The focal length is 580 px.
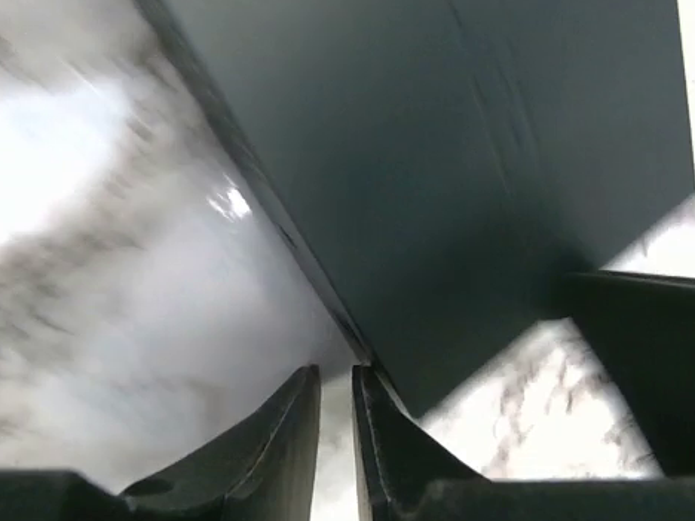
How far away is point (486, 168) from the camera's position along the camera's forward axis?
0.400 ft

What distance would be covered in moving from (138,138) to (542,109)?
8.2 cm

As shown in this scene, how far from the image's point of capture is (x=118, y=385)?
127 millimetres

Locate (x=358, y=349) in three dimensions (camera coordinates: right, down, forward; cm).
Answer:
(0.3, 2.2, 14.2)

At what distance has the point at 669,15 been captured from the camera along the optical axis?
0.133m

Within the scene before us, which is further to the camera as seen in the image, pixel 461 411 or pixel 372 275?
pixel 461 411

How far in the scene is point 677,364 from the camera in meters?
0.110

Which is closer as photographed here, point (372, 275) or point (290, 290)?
point (372, 275)

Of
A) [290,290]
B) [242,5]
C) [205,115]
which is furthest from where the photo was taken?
[290,290]

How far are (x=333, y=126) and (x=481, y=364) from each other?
0.071 m

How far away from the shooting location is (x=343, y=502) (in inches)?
6.81

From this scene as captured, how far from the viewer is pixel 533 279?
0.452 feet

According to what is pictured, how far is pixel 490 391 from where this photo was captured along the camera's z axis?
0.607 feet

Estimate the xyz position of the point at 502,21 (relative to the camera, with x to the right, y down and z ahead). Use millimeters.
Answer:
(30, -46, 115)

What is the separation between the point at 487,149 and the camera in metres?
0.121

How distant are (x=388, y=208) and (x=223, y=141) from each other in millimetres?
36

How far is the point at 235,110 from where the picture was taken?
0.096 metres

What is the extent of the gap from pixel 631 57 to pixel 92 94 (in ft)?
0.370

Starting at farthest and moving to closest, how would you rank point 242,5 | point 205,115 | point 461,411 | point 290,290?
1. point 461,411
2. point 290,290
3. point 205,115
4. point 242,5

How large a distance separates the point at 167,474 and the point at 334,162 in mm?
60

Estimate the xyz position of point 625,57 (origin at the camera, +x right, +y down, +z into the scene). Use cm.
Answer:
(6.1, -4.5, 13.0)

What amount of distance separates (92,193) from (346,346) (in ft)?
0.238
